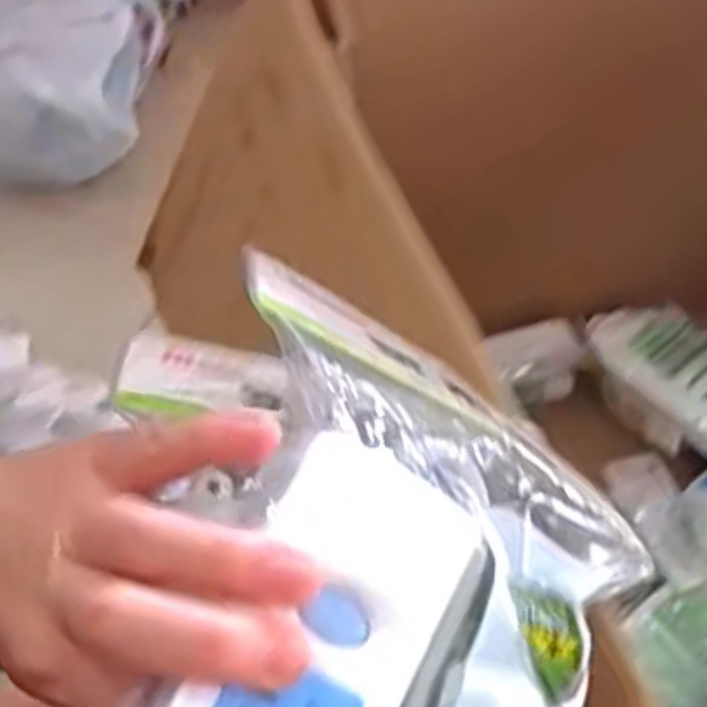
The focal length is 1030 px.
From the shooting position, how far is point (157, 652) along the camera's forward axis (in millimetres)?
238

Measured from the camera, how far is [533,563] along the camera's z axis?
0.29 metres

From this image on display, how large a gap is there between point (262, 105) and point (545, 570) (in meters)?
0.32

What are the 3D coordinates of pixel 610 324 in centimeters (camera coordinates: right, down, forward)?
(23.5, -2.3, 93.3)

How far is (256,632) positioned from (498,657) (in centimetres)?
6.9

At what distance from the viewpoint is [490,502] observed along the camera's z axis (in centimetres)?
29.5

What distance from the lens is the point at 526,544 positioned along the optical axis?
0.962 feet

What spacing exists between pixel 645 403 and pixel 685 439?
0.05m

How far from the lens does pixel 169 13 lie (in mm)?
1255

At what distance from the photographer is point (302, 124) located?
20.60 inches

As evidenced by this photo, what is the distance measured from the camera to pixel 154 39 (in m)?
1.15

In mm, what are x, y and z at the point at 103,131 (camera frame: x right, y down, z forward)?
(-236, -206, 1062)

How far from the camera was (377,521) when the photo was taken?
0.888ft

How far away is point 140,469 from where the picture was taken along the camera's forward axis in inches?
10.94

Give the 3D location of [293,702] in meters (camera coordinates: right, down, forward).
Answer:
(-0.015, 0.087, 0.248)
